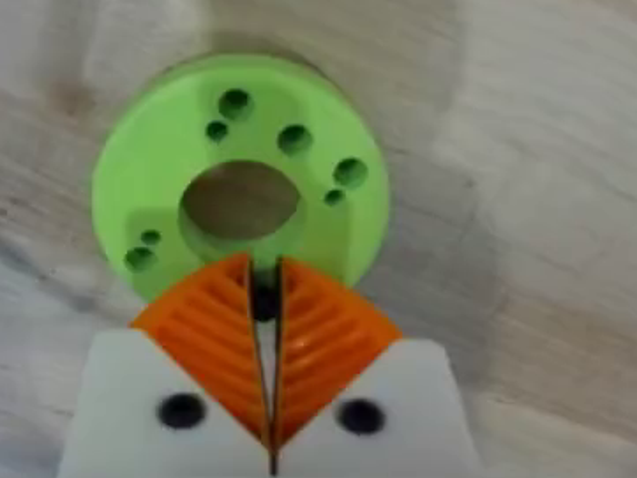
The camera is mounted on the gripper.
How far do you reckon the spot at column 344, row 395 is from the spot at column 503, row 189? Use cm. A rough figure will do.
10
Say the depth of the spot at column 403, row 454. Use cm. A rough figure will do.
13
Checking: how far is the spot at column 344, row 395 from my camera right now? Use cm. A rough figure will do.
15
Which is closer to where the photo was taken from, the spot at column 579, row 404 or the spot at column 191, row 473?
spot at column 191, row 473
